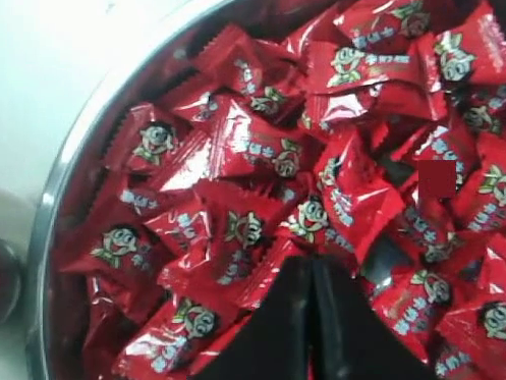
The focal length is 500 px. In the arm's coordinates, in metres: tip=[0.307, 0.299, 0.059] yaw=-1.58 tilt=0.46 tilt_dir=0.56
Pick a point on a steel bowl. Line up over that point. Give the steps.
Steel bowl: pixel (53, 294)
Going straight down, the gripper lands at: (349, 255)
Offset right in the image ≈ -0.106 m
Offset up in the image ≈ -0.018 m
Image right, in the arm's axes = (cos(yaw), sin(yaw)) = (cos(-1.58), sin(-1.58)) = (-0.009, -1.000)
Image up, in the arm's axes = (-sin(yaw), cos(yaw)) = (1.000, -0.009)
Move = offset right · image right + offset up · image up = -0.106 · (-0.009, -1.000) + (-0.018) · (1.000, -0.009) = (-0.017, 0.106) m
Target = tip + move = (0.307, 0.299) + (-0.017, 0.106) = (0.290, 0.405) m
Distance to move = √((-0.017)² + 0.106²) = 0.107 m
Lined up before the move (within 0.02 m)? 0.107 ≥ 0.02, so no
